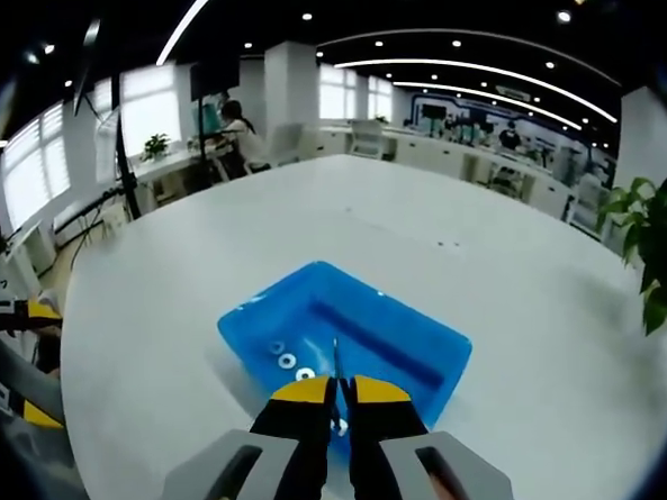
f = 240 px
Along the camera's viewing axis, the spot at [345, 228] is 41 cm out.
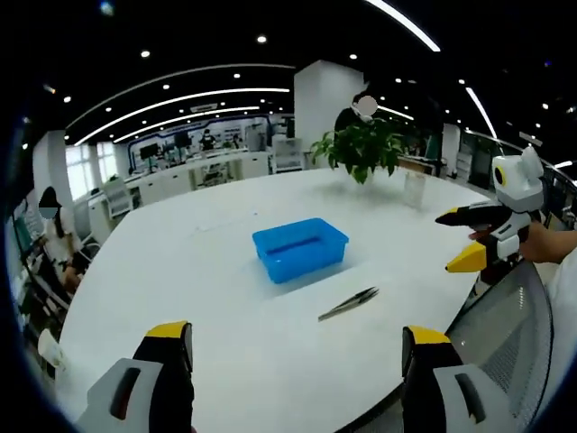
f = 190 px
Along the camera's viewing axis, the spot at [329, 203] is 69 cm out.
